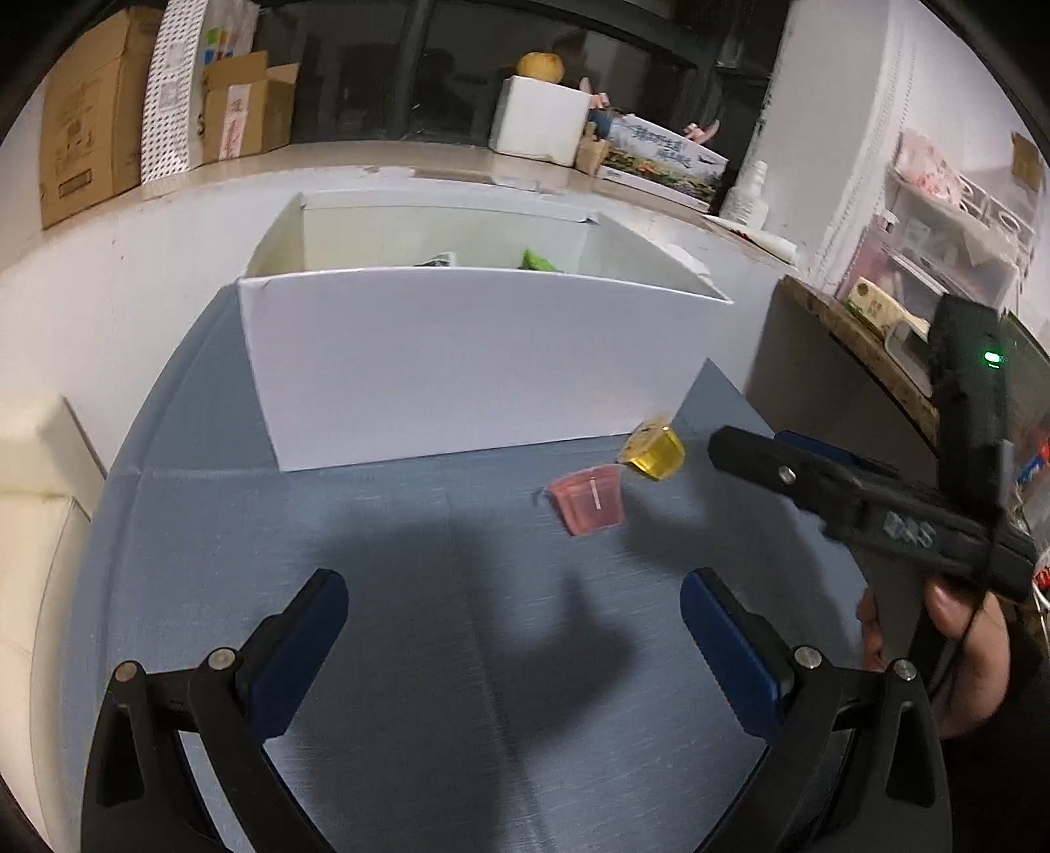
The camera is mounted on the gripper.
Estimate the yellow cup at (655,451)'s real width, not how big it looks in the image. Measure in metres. It measures about 0.040 m.
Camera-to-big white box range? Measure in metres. Close to 0.200 m.
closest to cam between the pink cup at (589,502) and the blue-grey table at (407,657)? The blue-grey table is in front.
